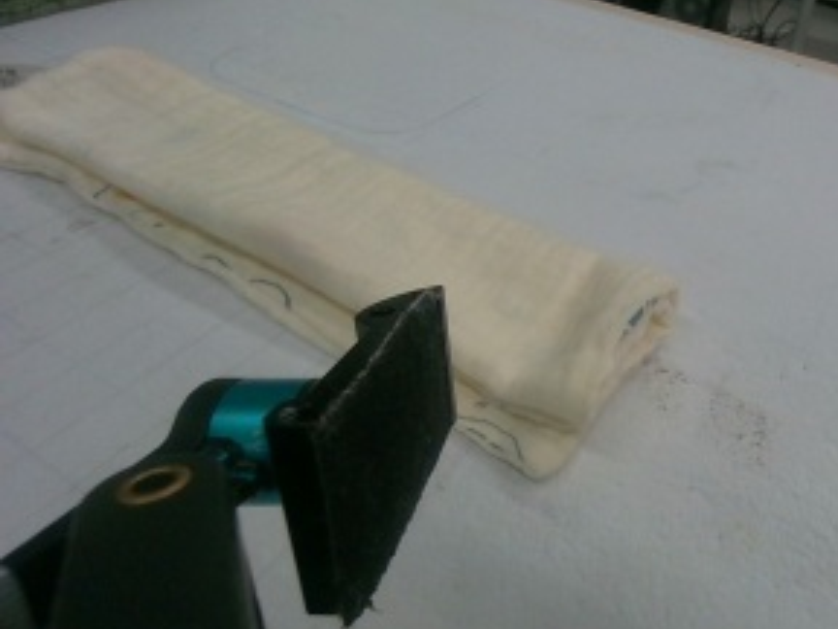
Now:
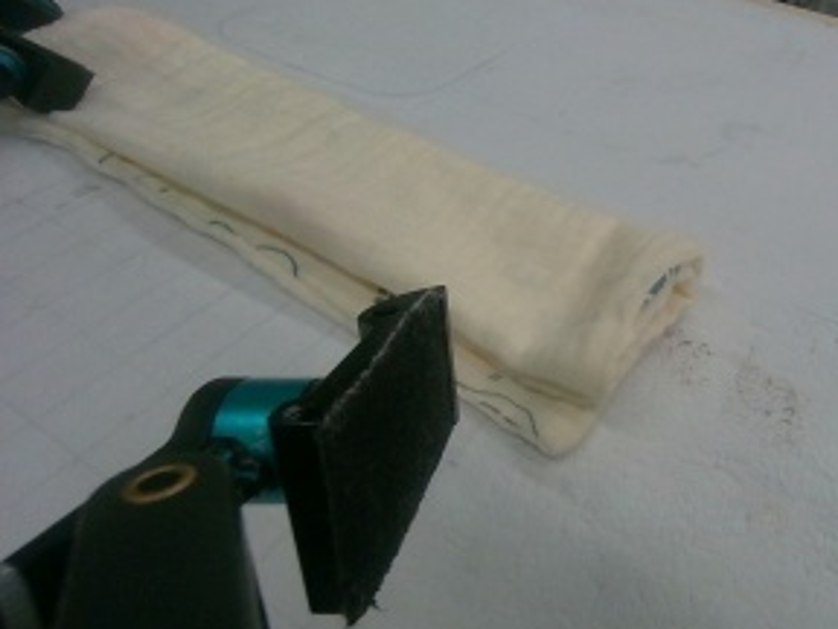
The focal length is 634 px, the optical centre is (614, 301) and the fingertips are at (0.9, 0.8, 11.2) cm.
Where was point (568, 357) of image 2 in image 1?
[552, 385]
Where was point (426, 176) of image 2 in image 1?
[416, 211]
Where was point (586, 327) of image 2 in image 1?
[569, 357]
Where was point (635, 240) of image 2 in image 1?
[615, 273]
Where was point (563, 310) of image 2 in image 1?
[547, 341]
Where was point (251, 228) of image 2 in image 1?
[245, 262]
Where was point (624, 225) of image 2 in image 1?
[604, 259]
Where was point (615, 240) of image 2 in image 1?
[596, 273]
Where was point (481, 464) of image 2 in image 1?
[467, 487]
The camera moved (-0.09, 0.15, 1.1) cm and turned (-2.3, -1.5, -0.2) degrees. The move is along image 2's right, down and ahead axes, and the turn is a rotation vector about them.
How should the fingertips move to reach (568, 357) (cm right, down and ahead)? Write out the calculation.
Same point in image 1: (552, 385)
Lens distortion: small
Without the rotation = (552, 385) rotated by (2.3, 1.5, 0.2) degrees = (569, 359)
Shift in y = 359 - 357 = 2 px, too small to triangulate
Depth by eye ≈ 16.9 cm
Right of the camera = (x - centre x) * depth / focal length = (568 - 614) * 16.9 / 634 = -1.2 cm
Down from the camera = (y - centre y) * depth / focal length = (357 - 301) * 16.9 / 634 = 1.5 cm
From the fingertips = (right, down, depth) - fingertips = (-1.2, 1.5, 16.9) - (0.9, 0.8, 11.2) = (-2.1, 0.7, 5.7) cm
Between the fingers? no
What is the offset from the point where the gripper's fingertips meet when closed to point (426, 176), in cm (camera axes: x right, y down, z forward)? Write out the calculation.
Same point in image 1: (416, 211)
Lens distortion: small
Without the rotation = (416, 211) rotated by (2.3, 1.5, 0.2) degrees = (433, 185)
Shift in y = 185 - 176 = 9 px, too small to triangulate
Depth by eye ≈ 22.1 cm
Right of the camera = (x - centre x) * depth / focal length = (426 - 614) * 22.1 / 634 = -6.6 cm
Down from the camera = (y - centre y) * depth / focal length = (176 - 301) * 22.1 / 634 = -4.4 cm
From the fingertips = (right, down, depth) - fingertips = (-6.6, -4.4, 22.1) - (0.9, 0.8, 11.2) = (-7.5, -5.2, 10.9) cm
Between the fingers? no
